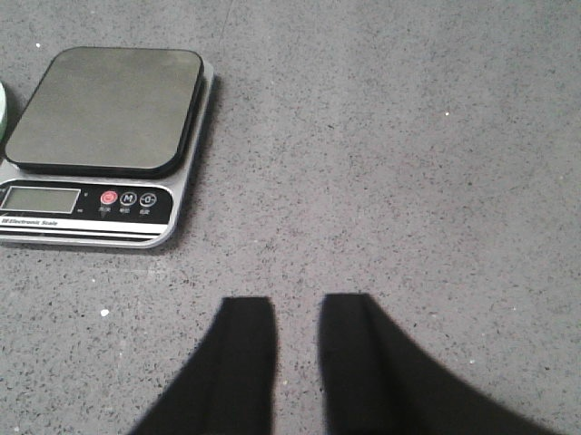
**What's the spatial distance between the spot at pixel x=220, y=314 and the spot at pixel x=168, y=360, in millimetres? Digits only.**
200

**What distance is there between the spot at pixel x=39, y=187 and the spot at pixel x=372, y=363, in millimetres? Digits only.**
329

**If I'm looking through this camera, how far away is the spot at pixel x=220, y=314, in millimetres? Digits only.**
110

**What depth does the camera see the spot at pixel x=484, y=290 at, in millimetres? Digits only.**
310

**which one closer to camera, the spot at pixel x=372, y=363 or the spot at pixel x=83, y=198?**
spot at pixel x=372, y=363

